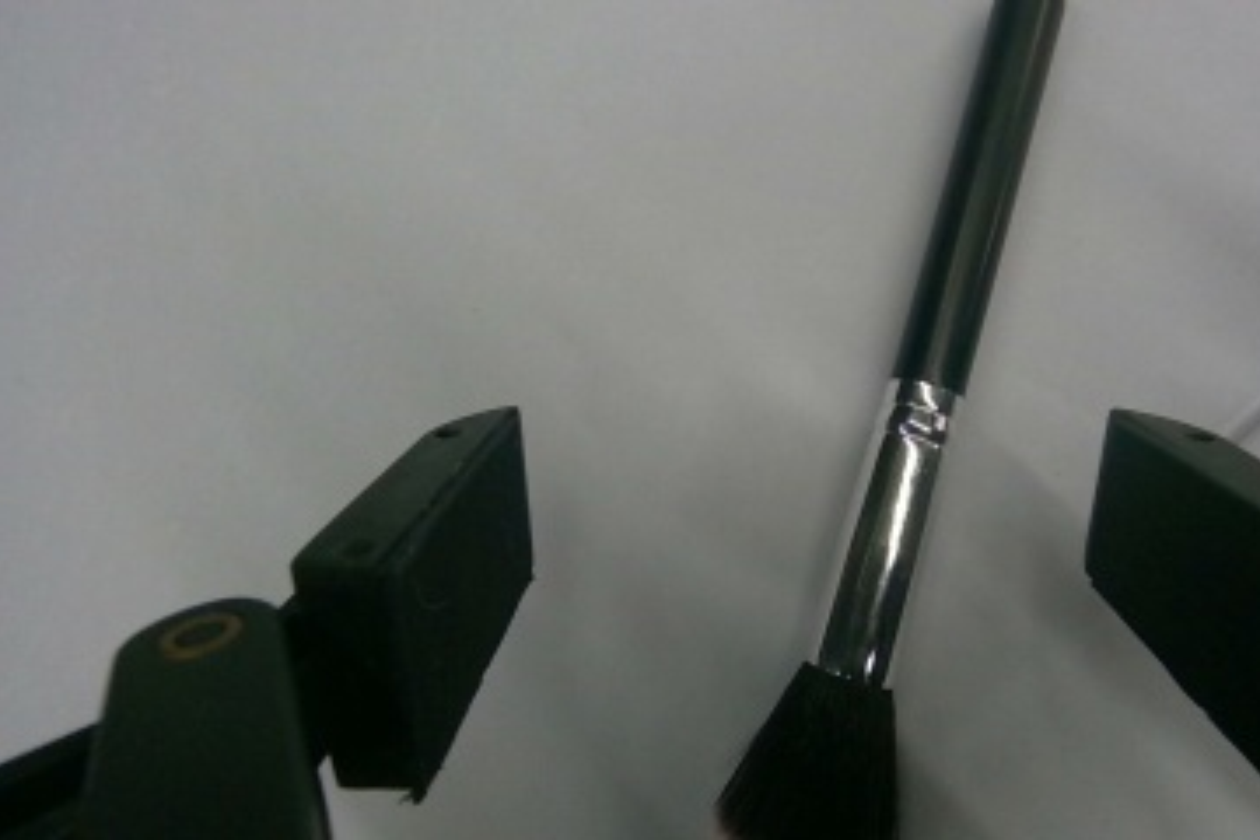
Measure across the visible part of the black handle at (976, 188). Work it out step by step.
Real span ≈ 1.2 cm
Opposite edges: (945, 181), (1013, 198)
Span in pixels = √((1013 − 945)² + (198 − 181)²) = 70 px
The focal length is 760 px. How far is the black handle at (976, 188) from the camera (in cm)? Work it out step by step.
Distance from the camera = focal length × real span ÷ span in pixels = 760 × 1.2 ÷ 70 = 13.0 cm
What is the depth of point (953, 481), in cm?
12.6
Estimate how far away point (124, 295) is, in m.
0.147
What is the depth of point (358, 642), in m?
0.064
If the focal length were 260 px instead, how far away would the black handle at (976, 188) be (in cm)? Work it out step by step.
Distance from the camera = focal length × real span ÷ span in pixels = 260 × 1.2 ÷ 70 = 4.5 cm
